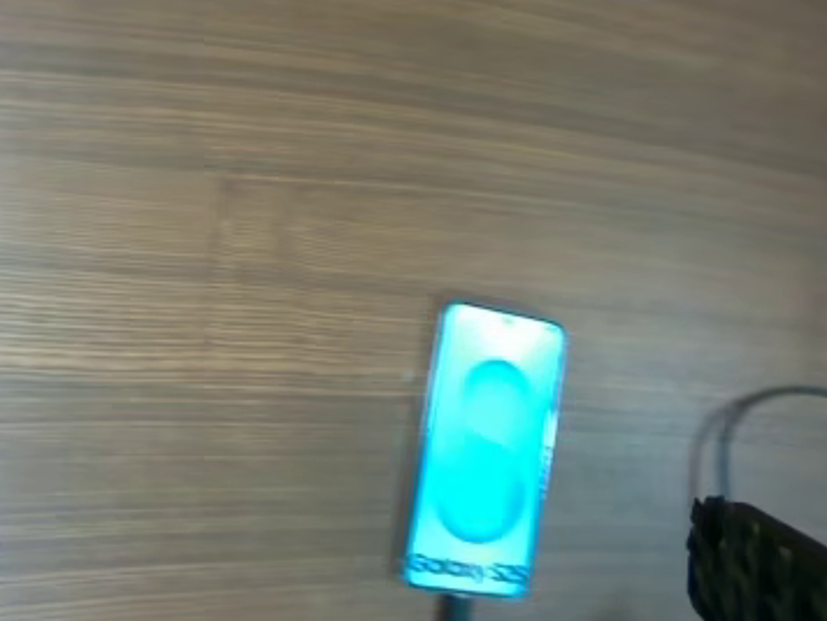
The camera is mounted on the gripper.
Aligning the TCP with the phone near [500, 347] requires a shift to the right.
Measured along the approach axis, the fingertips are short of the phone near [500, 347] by 27 cm.
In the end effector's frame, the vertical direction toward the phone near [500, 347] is down.
